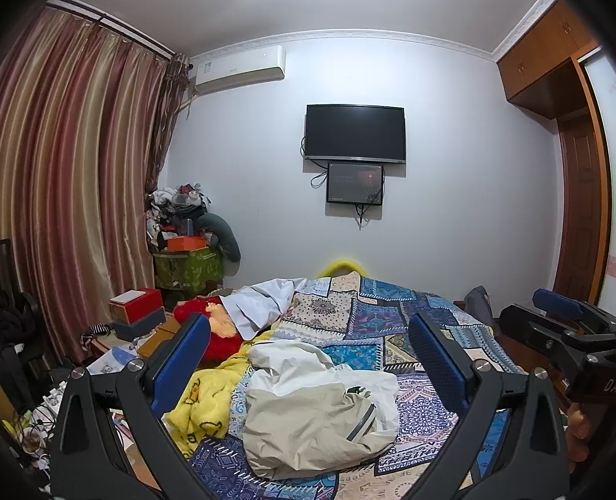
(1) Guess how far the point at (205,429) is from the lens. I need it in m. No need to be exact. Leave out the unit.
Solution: 0.33
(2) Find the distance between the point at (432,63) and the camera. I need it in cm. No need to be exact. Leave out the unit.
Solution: 141
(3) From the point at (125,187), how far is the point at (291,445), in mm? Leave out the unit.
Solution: 1954
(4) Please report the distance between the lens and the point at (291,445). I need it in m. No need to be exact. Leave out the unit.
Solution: 0.30
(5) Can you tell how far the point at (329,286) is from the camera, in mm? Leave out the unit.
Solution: 1067
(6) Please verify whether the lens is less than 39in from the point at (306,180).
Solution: No.
